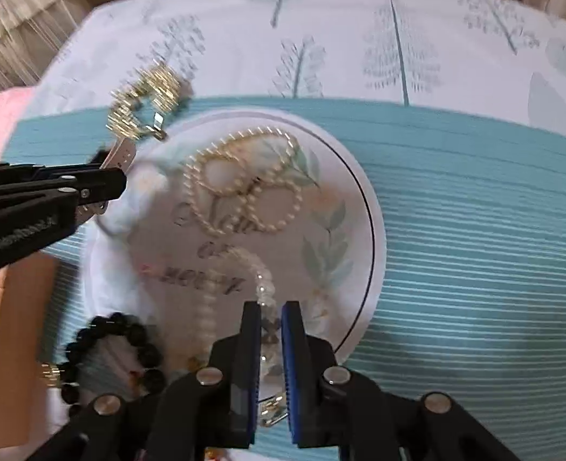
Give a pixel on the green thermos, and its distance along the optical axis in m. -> I can't tell, because I don't see any green thermos.
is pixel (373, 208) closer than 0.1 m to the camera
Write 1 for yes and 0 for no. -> 0
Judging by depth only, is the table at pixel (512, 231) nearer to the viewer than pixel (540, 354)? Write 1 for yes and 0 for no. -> 0
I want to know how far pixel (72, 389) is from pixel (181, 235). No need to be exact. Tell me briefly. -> About 0.13 m.
